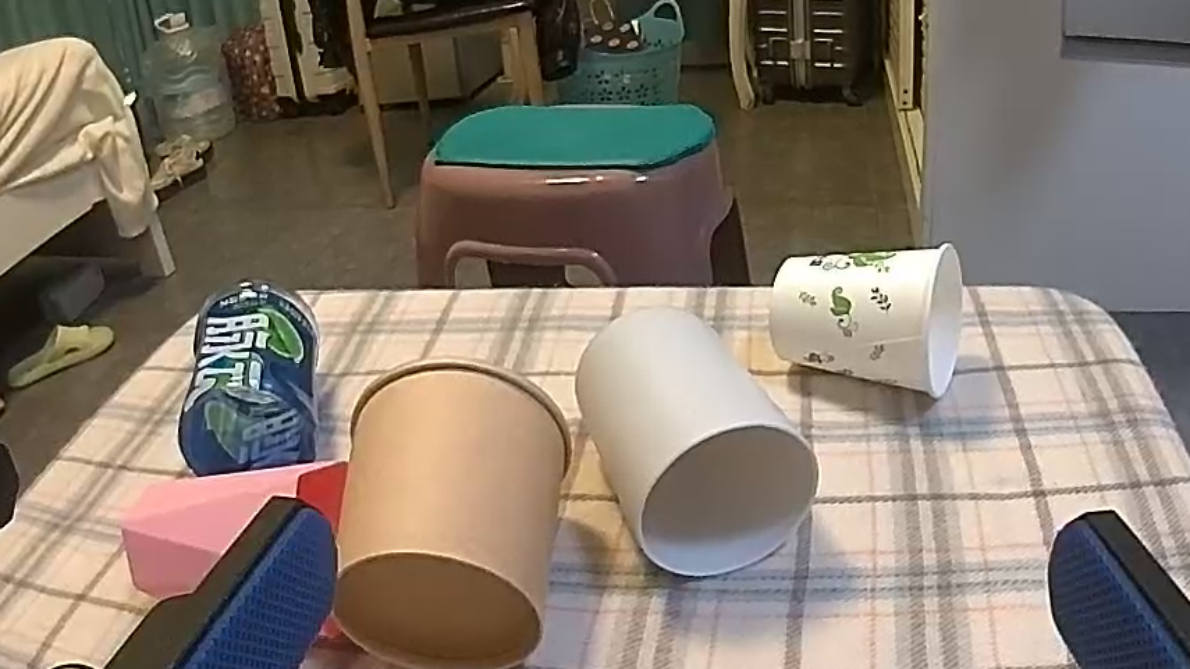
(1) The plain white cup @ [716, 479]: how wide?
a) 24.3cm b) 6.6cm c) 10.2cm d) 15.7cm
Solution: b)
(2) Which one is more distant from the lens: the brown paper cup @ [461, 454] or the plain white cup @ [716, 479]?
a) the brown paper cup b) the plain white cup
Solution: b)
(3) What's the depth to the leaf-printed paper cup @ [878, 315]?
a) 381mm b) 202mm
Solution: a)
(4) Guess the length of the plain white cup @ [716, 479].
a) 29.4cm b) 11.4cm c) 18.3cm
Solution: b)
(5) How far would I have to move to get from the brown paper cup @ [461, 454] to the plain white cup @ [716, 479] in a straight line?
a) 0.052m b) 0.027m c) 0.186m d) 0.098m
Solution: d)
